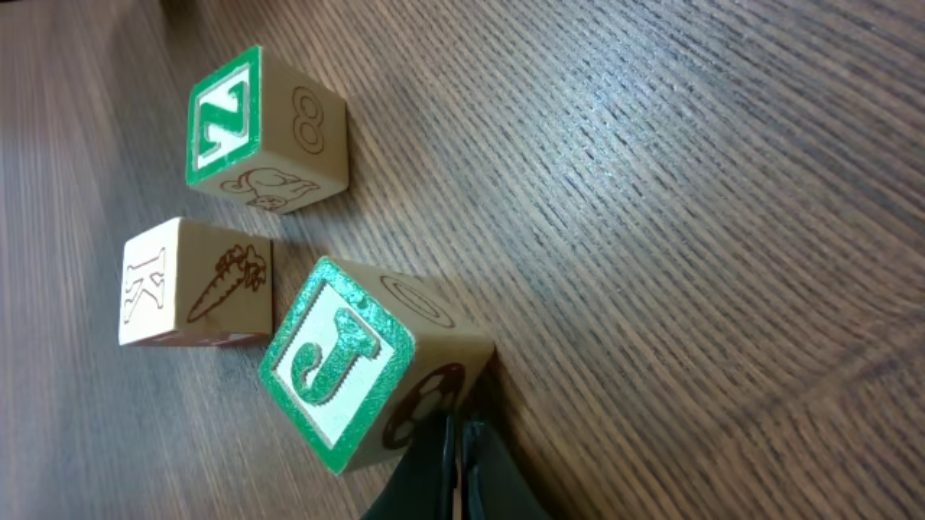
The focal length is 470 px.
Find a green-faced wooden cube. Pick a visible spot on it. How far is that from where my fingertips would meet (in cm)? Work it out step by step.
Where the fingertips would meet: pixel (457, 430), depth ≈ 9.5 cm
Green-faced wooden cube: pixel (268, 117), depth ≈ 11.1 cm
Forward = object depth − fingertip depth = 11.1 − 9.5 = 1.6 cm
Right of the fingertips ≈ -4.5 cm
Down from the fingertips ≈ -6.8 cm
Distance = √(forward² + right² + down²) = √(1.6² + (-4.5)² + (-6.8)²) = 8.3 cm
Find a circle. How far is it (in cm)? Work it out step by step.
Pixel: (412, 298)
Edges: (380, 277), (455, 326)
Apparent size = √((455 − 380)² + (326 − 277)²) = 90 px
True size ≈ 1.8 cm
Distance = focal length × true size / apparent size = 470 × 1.8 / 90 = 9.4 cm
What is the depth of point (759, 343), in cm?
7.8
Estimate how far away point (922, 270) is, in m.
0.070
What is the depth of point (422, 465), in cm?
6.8
